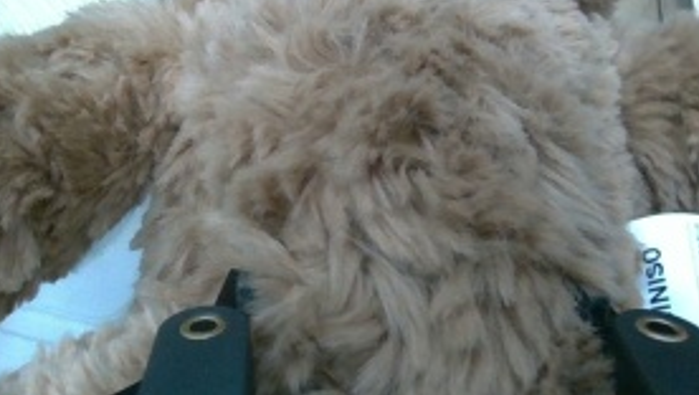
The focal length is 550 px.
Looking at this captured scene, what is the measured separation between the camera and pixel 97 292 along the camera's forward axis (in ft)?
0.888

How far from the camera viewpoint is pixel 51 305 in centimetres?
26.9

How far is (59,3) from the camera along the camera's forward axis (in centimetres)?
40.0

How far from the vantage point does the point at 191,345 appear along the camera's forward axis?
0.069 m
